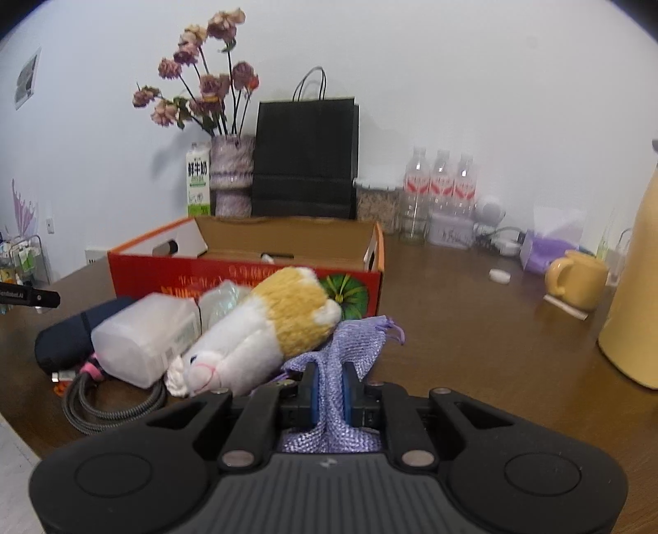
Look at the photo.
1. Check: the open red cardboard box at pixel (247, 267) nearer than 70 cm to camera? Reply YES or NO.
YES
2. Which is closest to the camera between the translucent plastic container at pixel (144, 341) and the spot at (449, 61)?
the translucent plastic container at pixel (144, 341)
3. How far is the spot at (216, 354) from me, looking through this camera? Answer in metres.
0.188 m
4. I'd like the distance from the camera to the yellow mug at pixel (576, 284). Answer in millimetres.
398 mm
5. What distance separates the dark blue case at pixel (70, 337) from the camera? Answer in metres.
0.227 m
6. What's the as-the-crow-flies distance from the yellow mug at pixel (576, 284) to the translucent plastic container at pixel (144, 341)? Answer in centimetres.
59.6 cm
